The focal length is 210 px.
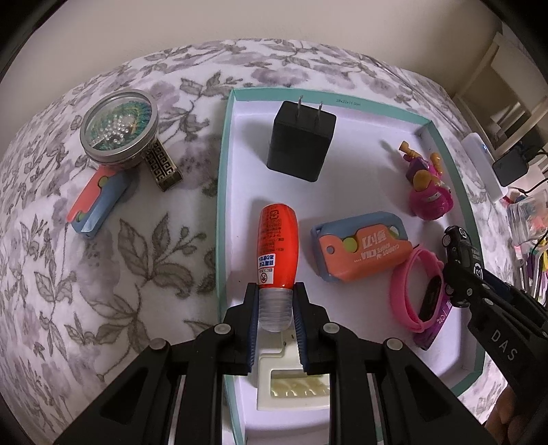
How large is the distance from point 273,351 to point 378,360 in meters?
0.080

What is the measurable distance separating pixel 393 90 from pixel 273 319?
0.345m

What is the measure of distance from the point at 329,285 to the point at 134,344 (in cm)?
15.3

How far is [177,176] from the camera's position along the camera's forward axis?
15.1cm

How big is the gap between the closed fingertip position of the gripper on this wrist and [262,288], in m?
0.020

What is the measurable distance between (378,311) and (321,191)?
4.06 inches

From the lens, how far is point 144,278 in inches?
5.24

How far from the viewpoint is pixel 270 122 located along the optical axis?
0.583 ft

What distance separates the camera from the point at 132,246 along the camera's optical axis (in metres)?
0.139

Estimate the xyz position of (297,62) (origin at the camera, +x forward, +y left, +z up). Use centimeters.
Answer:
(22.2, -3.4, 24.5)

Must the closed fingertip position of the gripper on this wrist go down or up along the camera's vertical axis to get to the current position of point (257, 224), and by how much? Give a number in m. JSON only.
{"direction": "up", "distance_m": 0.042}

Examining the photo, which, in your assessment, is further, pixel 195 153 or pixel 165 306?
pixel 195 153

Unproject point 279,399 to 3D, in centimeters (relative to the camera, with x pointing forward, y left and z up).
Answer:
(8.9, -0.4, -9.0)

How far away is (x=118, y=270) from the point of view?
0.434 feet

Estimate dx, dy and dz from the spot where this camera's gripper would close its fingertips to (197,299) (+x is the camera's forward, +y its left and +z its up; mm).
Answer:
(2, 51, -9)

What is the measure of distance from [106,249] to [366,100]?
28.0 cm

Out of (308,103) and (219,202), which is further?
(308,103)

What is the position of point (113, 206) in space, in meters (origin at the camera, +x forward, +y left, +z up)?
(0.146, 0.141, 0.025)

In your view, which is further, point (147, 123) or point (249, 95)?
point (249, 95)

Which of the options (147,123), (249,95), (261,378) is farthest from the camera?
(249,95)

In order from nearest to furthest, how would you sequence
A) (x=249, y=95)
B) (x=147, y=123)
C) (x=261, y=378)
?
1. (x=261, y=378)
2. (x=147, y=123)
3. (x=249, y=95)

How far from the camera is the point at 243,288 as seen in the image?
135mm

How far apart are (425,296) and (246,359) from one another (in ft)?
0.497

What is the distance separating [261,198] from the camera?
0.508 feet

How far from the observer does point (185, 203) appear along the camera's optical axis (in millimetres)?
152

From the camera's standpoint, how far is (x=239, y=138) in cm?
17.0

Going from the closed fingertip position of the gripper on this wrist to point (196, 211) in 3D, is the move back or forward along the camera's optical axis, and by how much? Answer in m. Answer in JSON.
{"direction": "forward", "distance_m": 0.020}
